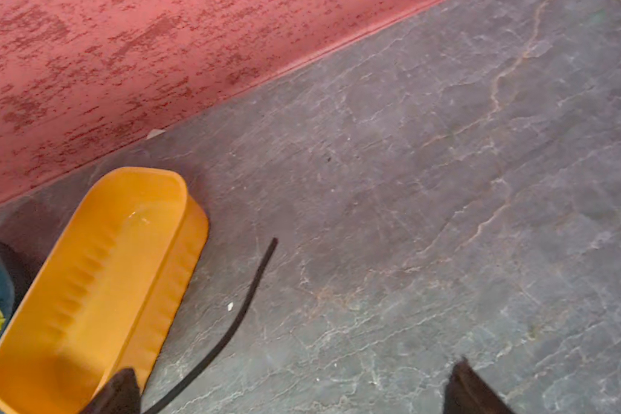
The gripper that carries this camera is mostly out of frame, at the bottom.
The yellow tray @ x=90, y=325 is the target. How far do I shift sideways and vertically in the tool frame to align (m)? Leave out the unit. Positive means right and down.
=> (-0.219, 0.278)
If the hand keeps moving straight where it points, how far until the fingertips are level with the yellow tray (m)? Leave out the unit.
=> 0.275
